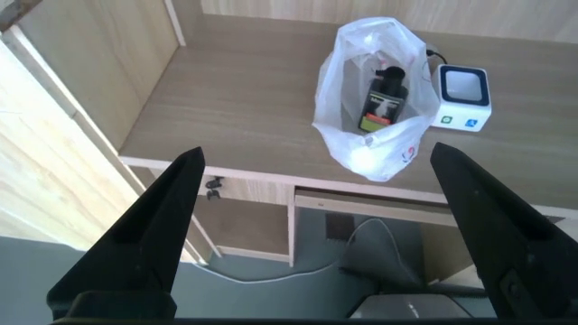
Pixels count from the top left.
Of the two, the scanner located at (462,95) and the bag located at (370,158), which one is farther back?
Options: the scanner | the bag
the scanner
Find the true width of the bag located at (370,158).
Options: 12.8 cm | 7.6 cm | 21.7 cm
21.7 cm
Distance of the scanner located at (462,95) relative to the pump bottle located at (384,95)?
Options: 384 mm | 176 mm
176 mm
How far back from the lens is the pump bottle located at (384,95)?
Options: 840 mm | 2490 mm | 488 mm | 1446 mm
488 mm
